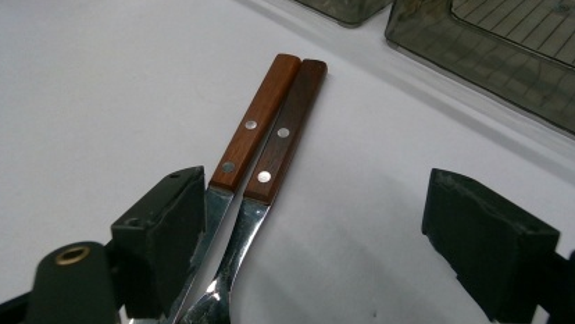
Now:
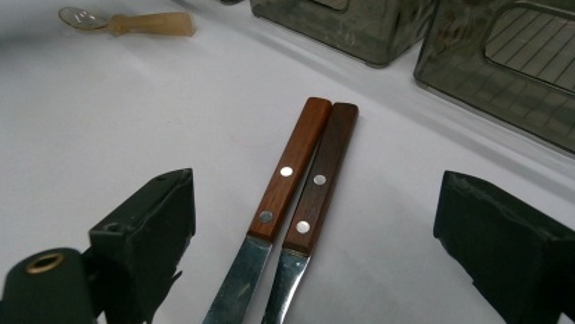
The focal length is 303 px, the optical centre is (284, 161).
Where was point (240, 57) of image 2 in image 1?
[211, 14]
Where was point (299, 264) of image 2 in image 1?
[259, 212]
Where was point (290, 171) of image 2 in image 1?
[255, 125]
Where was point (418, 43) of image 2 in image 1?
[391, 3]
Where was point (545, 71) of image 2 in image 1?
[514, 31]
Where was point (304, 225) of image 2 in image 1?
[266, 175]
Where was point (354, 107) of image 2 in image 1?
[323, 64]
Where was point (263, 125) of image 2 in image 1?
[231, 82]
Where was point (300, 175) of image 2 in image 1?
[264, 129]
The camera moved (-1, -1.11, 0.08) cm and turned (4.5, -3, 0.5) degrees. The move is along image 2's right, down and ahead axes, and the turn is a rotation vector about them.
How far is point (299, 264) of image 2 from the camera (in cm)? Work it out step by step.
Match in image 1: (259, 212)
Lens distortion: small
Corrected for the turn = (259, 212) rotated by (-4.5, 3, -0.5) degrees = (275, 237)
Parallax in y = 237 - 264 = -27 px
Pixels from centre = 237 - 161 = 76 px
Depth = (focal length * move down - pixels from centre * move ahead) / parallax = (303 * (-1.11) - 76 * 0.08) / (-27) = (-336.33 - 6.08) / (-27) = -342.41 / (-27) = 12.7 cm
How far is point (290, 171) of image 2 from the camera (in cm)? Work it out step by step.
Match in image 1: (255, 125)
Lens distortion: small
Corrected for the turn = (255, 125) rotated by (-4.5, 3, -0.5) degrees = (271, 149)
Parallax in y = 149 - 171 = -22 px
Pixels from centre = 149 - 161 = -12 px
Depth = (focal length * move down - pixels from centre * move ahead) / parallax = (303 * (-1.11) - (-12) * 0.08) / (-22) = (-336.33 - (-0.96)) / (-22) = -335.37 / (-22) = 15.2 cm
